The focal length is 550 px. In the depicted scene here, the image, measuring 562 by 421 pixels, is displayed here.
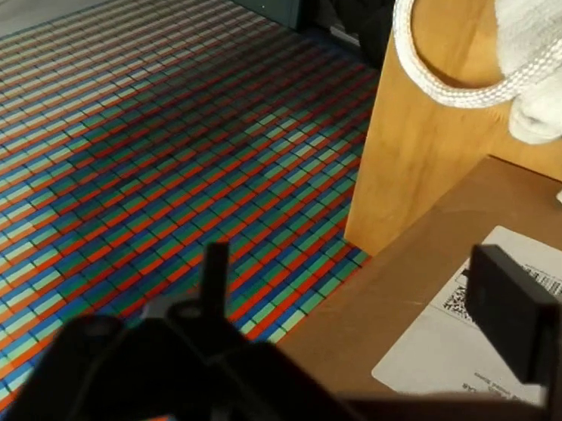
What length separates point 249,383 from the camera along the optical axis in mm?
90

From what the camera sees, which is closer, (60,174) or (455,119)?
(455,119)

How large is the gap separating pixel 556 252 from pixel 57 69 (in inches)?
47.06

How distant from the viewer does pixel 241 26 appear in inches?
58.08

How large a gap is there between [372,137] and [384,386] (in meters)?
0.29

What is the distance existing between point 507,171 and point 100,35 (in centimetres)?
121.5

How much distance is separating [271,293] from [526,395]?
2.012 ft

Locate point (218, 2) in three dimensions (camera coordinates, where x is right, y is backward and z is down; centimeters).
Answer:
(-17.8, -156.1, -59.6)

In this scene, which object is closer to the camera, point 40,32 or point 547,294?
point 547,294

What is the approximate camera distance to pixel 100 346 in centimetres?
10.5

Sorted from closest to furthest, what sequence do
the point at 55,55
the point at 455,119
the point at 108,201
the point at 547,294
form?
the point at 547,294 → the point at 455,119 → the point at 108,201 → the point at 55,55

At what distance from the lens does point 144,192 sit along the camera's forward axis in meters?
1.01

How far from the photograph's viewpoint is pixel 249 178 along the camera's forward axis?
3.468 ft

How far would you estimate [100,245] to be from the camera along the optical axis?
0.91m

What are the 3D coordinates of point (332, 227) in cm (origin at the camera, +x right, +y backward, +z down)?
(9.0, -98.8, 3.0)

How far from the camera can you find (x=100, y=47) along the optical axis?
52.80 inches

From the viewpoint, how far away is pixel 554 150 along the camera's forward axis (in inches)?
16.45

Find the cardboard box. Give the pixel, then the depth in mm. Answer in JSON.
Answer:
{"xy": [352, 335], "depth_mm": 310}
